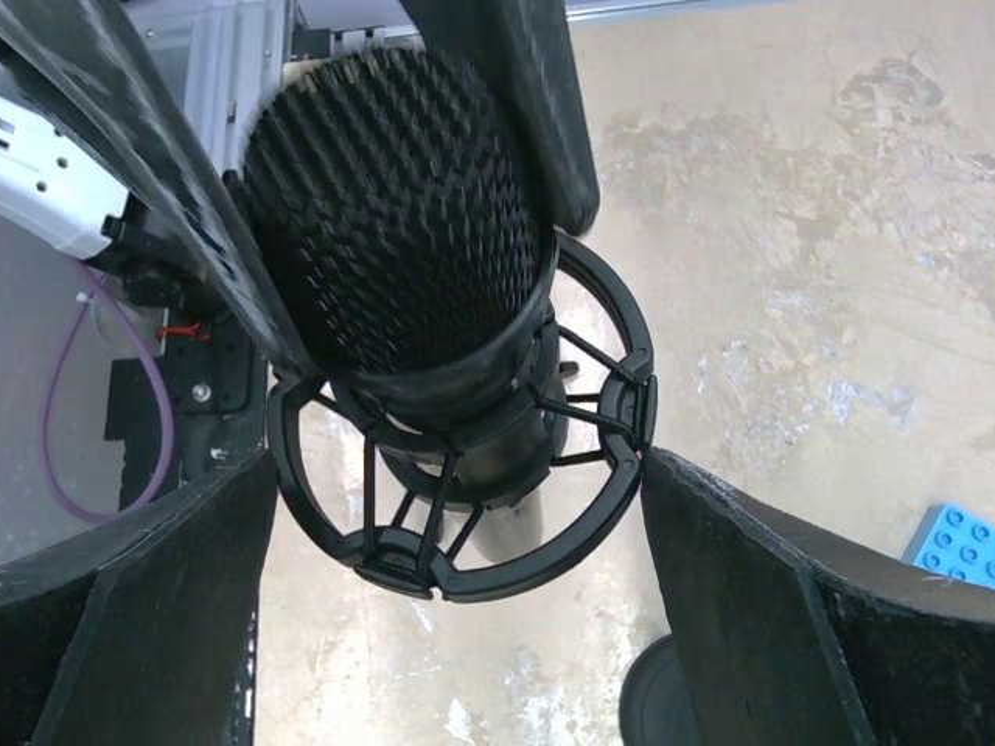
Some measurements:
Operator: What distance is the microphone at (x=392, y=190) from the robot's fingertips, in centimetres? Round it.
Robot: About 8 cm.
